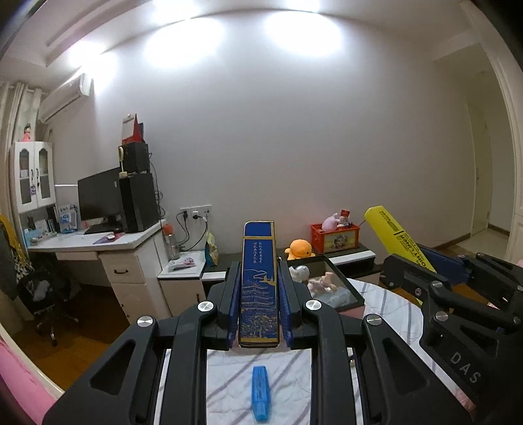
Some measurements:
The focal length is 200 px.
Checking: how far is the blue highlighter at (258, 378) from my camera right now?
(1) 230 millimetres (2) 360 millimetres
1
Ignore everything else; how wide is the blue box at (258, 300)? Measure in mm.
19 millimetres
